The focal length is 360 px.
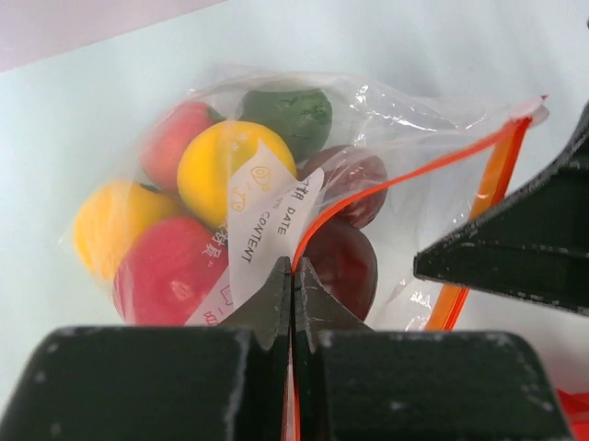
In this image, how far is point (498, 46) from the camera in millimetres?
317

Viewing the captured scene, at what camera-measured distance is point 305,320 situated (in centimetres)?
8.5

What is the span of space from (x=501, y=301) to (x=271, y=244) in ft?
0.81

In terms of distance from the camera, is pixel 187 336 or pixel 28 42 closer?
pixel 187 336

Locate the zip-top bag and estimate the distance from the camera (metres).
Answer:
[404, 118], 0.299 metres

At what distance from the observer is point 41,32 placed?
294mm

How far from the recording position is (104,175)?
0.29m

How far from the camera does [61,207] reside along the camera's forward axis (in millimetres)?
289

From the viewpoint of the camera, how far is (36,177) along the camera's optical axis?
289 mm

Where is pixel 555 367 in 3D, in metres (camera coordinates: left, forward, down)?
(-0.223, 0.297, 0.126)

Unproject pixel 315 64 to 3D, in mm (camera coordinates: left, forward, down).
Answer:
(-18, 307, -133)

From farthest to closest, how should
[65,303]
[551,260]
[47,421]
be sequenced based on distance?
1. [65,303]
2. [551,260]
3. [47,421]

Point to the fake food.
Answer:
(221, 170)

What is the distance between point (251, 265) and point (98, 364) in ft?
0.40

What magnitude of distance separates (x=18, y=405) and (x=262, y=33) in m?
0.33

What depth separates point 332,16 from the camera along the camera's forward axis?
1.034ft

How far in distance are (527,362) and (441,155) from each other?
0.938 feet

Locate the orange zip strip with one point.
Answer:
[441, 163]

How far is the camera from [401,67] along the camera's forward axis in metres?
0.32

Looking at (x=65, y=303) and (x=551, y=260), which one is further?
(x=65, y=303)
